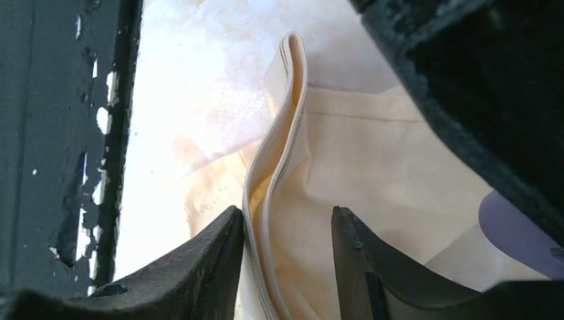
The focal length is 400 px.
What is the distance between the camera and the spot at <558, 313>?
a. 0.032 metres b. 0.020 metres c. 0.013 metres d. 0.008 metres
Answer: a. 0.032 metres
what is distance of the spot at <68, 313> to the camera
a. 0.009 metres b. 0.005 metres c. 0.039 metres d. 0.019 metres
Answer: c. 0.039 metres
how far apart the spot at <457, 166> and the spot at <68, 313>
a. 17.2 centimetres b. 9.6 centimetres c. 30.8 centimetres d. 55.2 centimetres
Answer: a. 17.2 centimetres
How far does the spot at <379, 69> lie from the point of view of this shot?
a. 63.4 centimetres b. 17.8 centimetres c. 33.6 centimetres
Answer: b. 17.8 centimetres
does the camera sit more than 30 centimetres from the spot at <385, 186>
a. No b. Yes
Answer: a. No
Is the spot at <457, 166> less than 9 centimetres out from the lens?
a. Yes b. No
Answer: b. No
